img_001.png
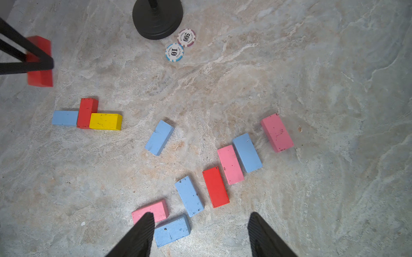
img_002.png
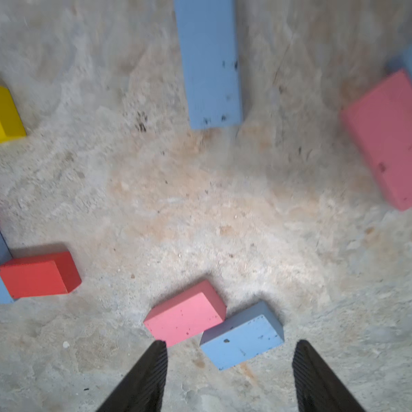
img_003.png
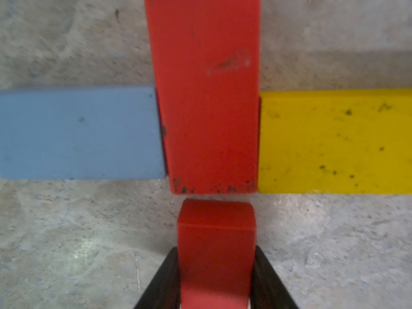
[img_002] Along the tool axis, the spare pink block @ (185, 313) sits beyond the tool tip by 65 millimeters.
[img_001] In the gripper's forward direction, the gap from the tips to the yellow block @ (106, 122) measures 211 millimeters.
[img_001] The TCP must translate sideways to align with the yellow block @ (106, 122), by 193 millimeters left.
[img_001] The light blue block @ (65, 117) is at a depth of 309 millimeters.
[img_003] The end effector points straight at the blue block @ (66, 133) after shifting 48 millimeters left and 60 millimeters up.
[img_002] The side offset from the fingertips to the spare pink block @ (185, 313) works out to 34 millimeters left.
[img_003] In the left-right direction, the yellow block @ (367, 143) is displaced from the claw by 45 millimeters right.
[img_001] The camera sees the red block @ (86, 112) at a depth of 304 millimeters.
